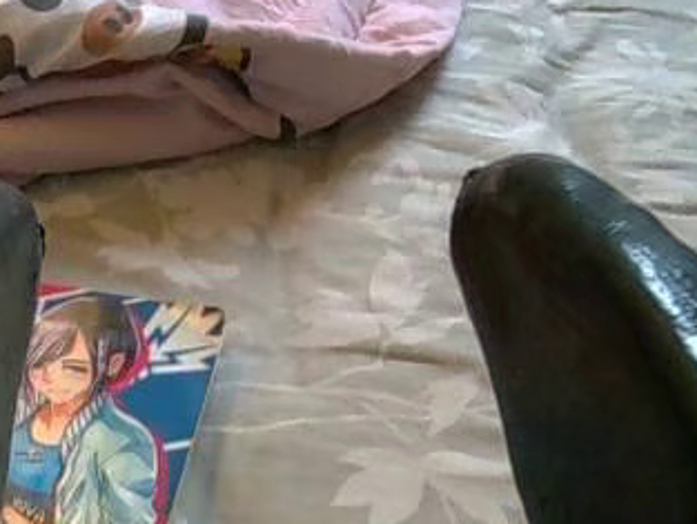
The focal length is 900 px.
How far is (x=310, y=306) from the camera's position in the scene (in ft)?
1.287

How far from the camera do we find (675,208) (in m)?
0.482

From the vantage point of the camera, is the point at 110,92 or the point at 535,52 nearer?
the point at 110,92

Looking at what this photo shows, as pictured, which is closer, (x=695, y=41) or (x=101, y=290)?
(x=101, y=290)

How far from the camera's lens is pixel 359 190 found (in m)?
0.456

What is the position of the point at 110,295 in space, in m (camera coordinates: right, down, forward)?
(-0.098, 0.014, 0.359)

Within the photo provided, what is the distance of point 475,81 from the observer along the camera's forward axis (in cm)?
54.5

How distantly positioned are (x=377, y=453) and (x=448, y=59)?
0.295m

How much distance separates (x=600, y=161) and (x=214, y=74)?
0.702 ft

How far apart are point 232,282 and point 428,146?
15.1cm

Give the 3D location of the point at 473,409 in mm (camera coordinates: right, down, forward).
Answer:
(48, 59, 362)

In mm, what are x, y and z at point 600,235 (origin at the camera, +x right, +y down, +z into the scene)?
(20, -2, 76)

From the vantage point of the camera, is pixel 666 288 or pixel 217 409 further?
pixel 217 409

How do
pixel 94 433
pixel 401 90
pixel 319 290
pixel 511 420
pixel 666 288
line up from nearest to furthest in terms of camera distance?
pixel 666 288
pixel 511 420
pixel 94 433
pixel 319 290
pixel 401 90

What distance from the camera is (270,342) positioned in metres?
0.373

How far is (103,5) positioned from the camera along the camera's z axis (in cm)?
39.5

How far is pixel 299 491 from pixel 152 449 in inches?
2.19

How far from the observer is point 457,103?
0.525 meters

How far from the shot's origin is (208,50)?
416 mm

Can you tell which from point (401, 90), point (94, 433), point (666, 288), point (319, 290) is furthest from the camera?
point (401, 90)

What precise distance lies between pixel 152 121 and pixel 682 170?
28.3 centimetres

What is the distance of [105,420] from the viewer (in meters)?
0.316

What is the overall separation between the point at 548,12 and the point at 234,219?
0.993 ft
